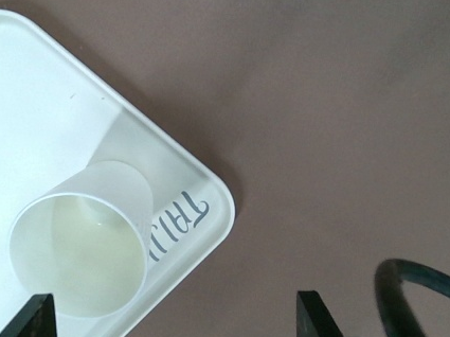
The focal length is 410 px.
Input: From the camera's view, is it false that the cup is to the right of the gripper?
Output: Yes
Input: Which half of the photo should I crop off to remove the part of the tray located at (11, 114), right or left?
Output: Left
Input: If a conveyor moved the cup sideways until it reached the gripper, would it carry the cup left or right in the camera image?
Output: Right
